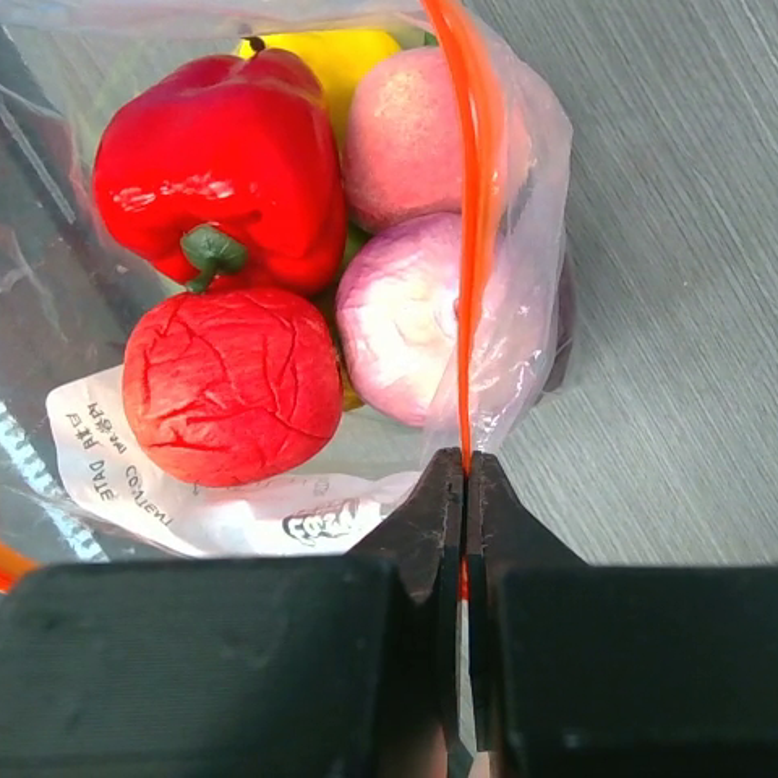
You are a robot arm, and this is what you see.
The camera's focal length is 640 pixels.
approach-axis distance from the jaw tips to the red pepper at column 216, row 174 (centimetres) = 8
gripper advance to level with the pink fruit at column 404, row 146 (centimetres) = 12
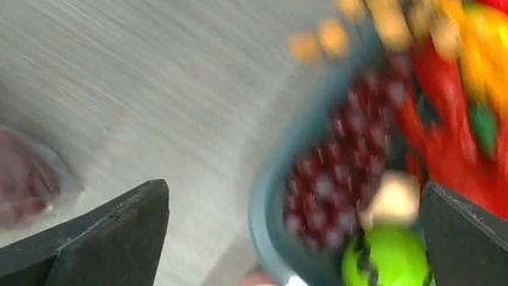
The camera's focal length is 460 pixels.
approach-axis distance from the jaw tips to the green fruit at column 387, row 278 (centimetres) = 7
